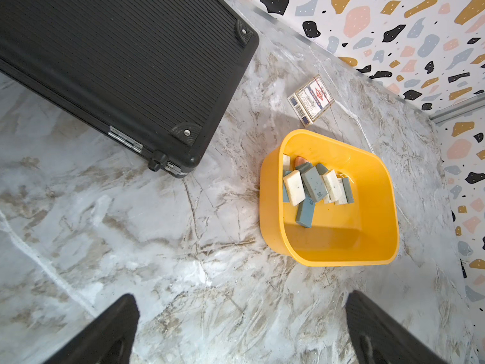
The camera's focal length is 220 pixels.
To be in line with the black case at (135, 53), the fingertips should slide 101mm left.
The up/down move of the end effector in its own frame that lines it up with the black case is 96mm up.
To line up with the shallow yellow plastic storage box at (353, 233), the gripper must shift right.
Counting only the direction the gripper points, the black case is ahead of the jaw tips by 171mm.
The shallow yellow plastic storage box is at a depth of 386mm.
